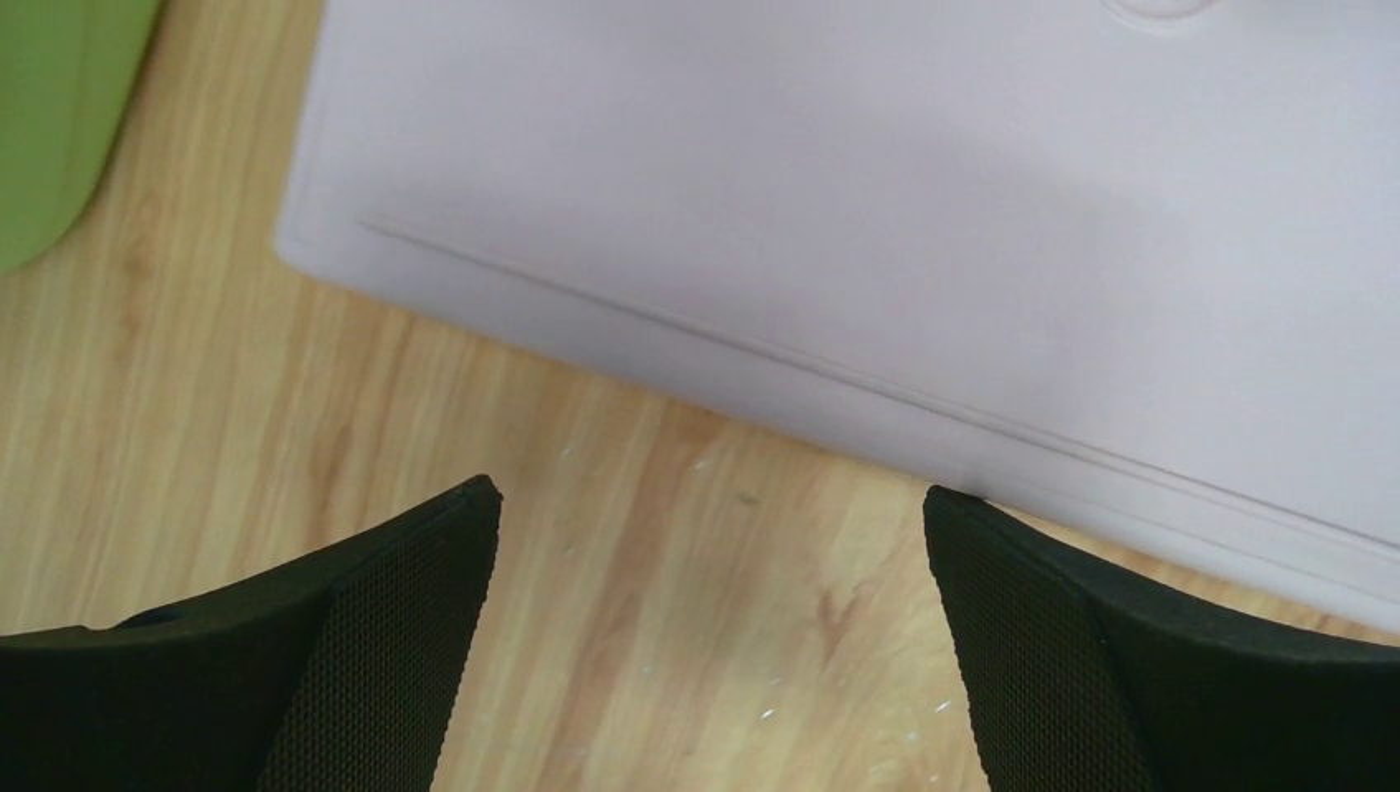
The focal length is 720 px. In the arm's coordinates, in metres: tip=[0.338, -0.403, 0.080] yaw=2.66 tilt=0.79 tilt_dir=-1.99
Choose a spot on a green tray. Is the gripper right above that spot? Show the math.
Green tray: at (70, 40)
Going straight down, the gripper lands at: (727, 447)
Error right in the image ~ -0.162 m
Error up in the image ~ 0.104 m
Image right, in the arm's axes = (cos(yaw), sin(yaw)) = (cos(2.66), sin(2.66)) = (-0.886, 0.463)
Image up, in the arm's axes = (-sin(yaw), cos(yaw)) = (-0.463, -0.886)
Move = error right * image right + error up * image up = -0.162 * (-0.886, 0.463) + 0.104 * (-0.463, -0.886) = (0.095, -0.167) m
Target = tip + move = (0.338, -0.403) + (0.095, -0.167) = (0.433, -0.570) m
Distance to move = sqrt(0.095**2 + (-0.167)**2) = 0.192 m
Lined up (within 0.02 m)? 0.192 >= 0.02, so no
